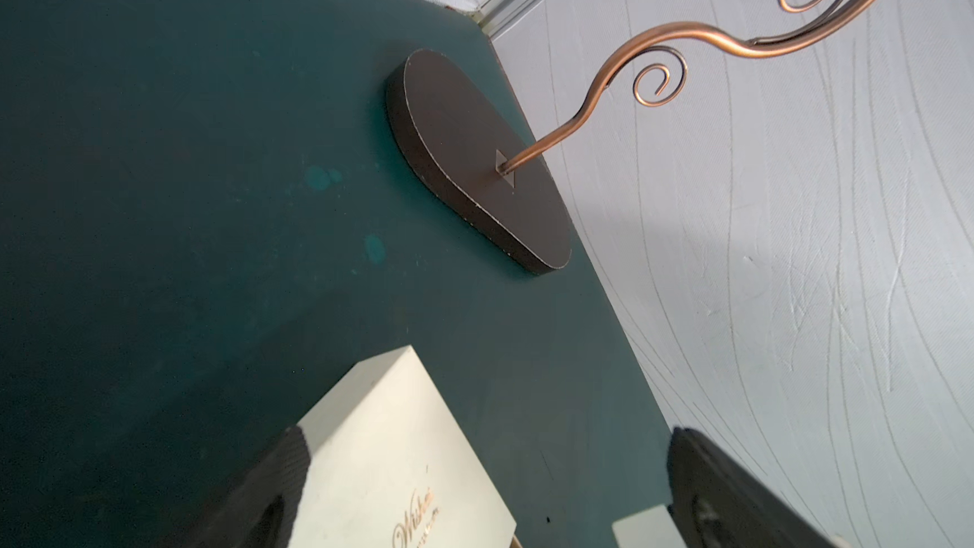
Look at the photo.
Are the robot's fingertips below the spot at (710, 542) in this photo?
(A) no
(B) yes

A

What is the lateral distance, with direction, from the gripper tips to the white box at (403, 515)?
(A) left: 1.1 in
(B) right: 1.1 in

A

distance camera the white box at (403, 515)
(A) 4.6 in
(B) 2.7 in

A

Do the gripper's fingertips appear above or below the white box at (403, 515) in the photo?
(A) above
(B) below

A

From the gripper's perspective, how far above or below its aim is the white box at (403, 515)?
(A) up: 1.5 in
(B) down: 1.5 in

B

